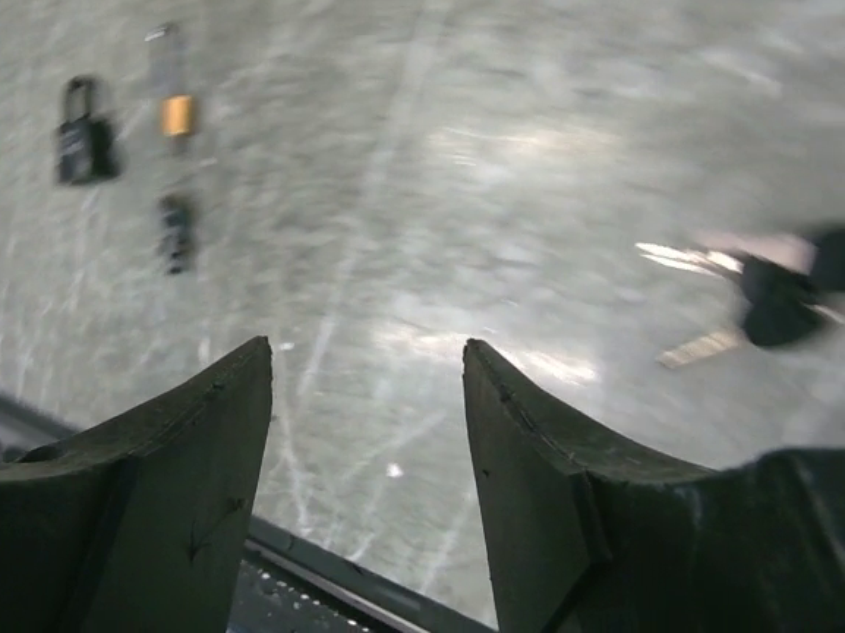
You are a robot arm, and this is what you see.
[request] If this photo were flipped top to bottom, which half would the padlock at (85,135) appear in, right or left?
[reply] Left.
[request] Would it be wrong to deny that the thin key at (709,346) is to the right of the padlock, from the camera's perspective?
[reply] Yes.
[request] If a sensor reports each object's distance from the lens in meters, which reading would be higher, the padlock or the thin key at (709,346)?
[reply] The padlock.
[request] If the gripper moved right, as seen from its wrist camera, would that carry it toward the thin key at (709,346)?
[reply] Yes.
